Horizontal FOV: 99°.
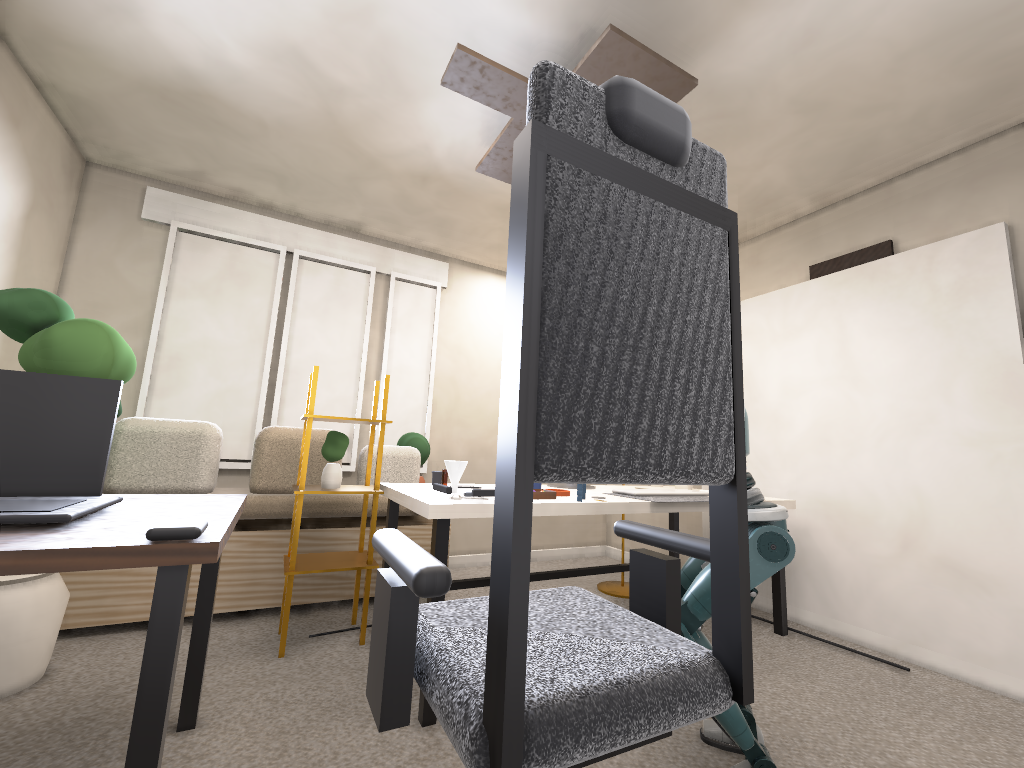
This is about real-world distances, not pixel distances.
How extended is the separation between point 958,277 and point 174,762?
3703 millimetres

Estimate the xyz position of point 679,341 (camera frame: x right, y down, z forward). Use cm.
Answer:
(30.1, -7.6, 78.0)

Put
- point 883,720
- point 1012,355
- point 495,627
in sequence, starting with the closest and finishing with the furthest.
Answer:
point 495,627 < point 883,720 < point 1012,355

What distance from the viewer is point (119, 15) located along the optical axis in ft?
5.767

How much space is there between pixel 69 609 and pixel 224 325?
1704 millimetres

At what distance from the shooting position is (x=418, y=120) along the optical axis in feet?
7.356

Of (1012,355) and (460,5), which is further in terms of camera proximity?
(1012,355)

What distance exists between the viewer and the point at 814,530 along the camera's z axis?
8.535 feet

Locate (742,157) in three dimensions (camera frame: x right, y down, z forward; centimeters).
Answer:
(127.1, -124.9, 239.5)

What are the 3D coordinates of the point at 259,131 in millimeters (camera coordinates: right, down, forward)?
(-1383, -1383, 2379)

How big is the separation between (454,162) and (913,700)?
133.06 inches

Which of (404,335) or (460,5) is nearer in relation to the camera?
(460,5)

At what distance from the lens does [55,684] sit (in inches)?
63.53

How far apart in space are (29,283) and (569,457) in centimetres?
318.8

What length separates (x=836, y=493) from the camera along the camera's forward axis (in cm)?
252.3

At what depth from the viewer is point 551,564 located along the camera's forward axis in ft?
12.255

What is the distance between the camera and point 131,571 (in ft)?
6.829

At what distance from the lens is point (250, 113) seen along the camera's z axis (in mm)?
2251

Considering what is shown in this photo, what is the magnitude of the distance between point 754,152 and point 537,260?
2.377 m

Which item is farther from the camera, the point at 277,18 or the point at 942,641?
the point at 942,641

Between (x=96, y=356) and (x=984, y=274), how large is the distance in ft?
12.860

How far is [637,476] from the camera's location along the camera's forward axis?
0.702 metres

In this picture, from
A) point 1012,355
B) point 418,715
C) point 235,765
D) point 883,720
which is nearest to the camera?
point 235,765
